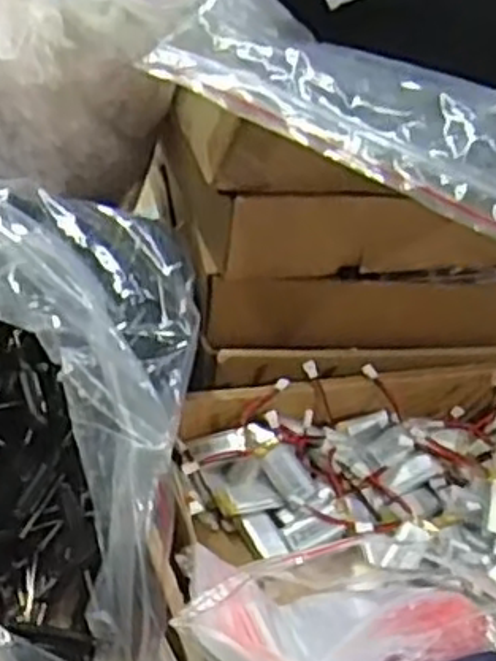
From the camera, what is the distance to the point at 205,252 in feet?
1.98

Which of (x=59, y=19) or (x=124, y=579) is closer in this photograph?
(x=124, y=579)

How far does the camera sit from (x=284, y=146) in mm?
512

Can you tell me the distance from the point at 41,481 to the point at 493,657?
9.62 inches

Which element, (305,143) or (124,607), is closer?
(124,607)

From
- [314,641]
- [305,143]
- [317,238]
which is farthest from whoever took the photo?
[317,238]

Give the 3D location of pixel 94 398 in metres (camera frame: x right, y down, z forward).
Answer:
(-0.077, 0.034, 0.452)

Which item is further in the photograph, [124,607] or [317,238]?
[317,238]

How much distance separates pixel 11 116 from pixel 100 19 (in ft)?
0.27

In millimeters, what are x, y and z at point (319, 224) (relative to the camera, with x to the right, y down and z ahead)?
(43, -63, 557)

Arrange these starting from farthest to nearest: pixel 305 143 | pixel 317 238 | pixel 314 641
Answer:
1. pixel 317 238
2. pixel 305 143
3. pixel 314 641

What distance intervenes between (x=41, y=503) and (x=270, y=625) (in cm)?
13.9

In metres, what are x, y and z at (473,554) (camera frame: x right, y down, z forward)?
(0.123, 0.123, 0.493)

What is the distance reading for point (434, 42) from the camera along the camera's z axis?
56.8cm

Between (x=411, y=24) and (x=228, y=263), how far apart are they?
0.18m

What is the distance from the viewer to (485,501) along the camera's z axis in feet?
1.75

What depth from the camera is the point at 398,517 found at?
532mm

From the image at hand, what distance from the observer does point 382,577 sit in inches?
19.27

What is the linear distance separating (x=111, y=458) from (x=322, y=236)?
0.20m

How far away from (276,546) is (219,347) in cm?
14.0

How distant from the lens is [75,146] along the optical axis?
61.2 cm

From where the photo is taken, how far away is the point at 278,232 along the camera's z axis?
1.816 feet

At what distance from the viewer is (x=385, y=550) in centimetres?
51.0
